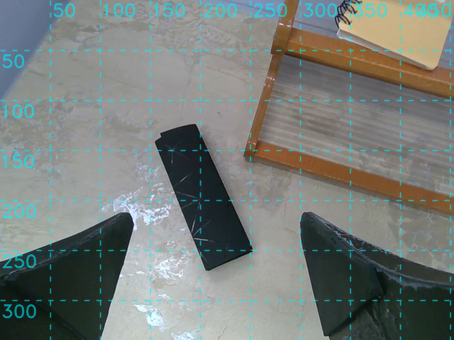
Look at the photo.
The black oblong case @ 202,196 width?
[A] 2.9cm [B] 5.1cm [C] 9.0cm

B

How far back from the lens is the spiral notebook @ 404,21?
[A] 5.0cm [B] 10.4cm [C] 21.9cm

C

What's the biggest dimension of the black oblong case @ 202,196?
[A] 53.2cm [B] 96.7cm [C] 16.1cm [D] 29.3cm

C

